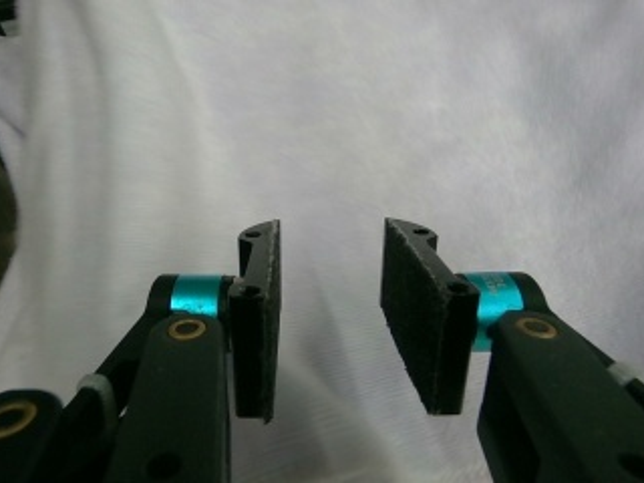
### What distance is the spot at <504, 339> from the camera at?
7.0 cm.

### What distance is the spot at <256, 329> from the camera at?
7.6 cm.

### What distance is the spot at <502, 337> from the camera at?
7.1 cm.

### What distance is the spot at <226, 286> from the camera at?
8.2 cm.

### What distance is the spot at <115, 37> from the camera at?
19.4 cm.

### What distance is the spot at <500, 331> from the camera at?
7.2 cm.

